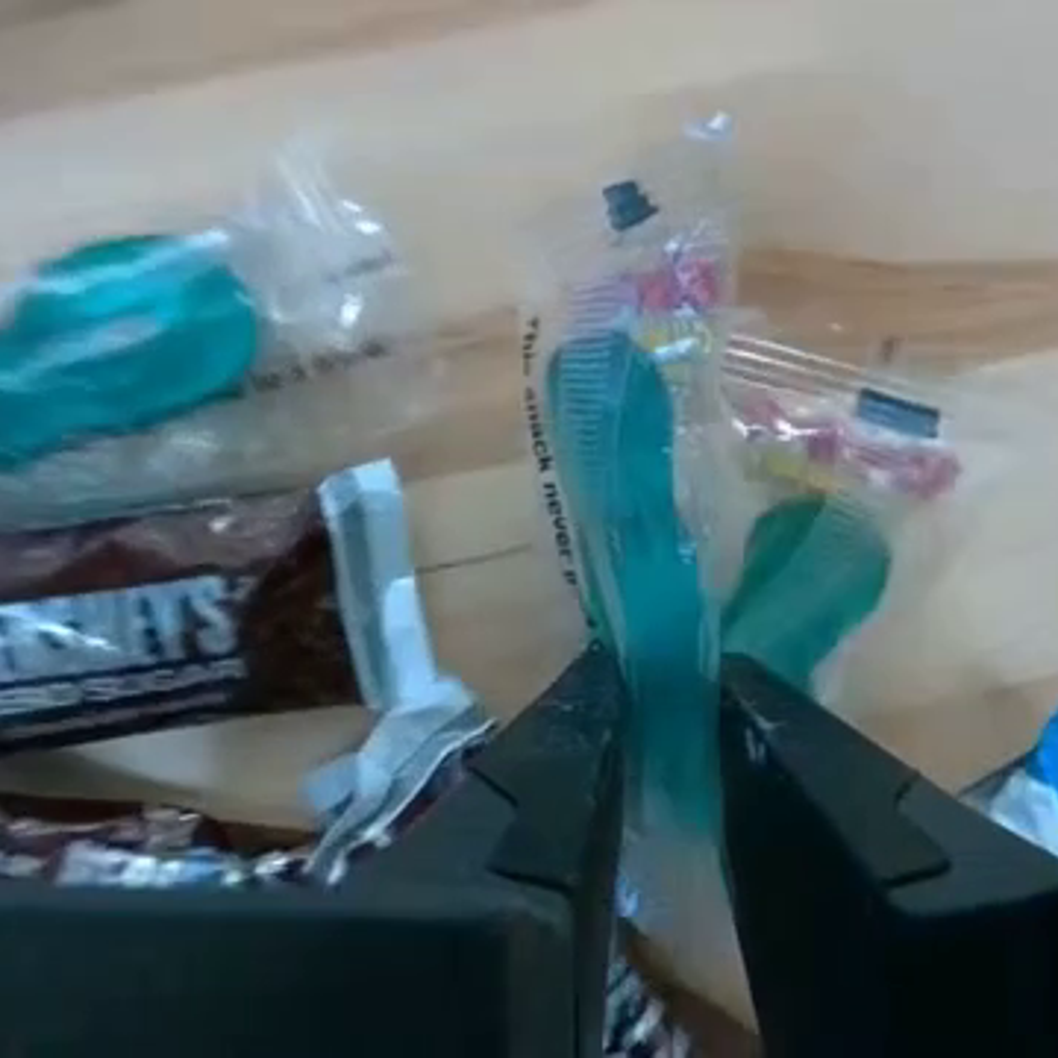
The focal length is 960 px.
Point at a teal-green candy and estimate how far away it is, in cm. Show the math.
Pixel: (130, 336)
Edges: (41, 269), (105, 433)
Size in pixels = sqrt((105 - 41)^2 + (433 - 269)^2) = 176 px
True size: about 2.1 cm
Distance from the camera = focal length * true size / size in pixels = 960 * 2.1 / 176 = 11.5 cm
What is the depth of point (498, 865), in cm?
6.1
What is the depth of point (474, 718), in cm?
12.6
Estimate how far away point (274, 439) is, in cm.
12.7
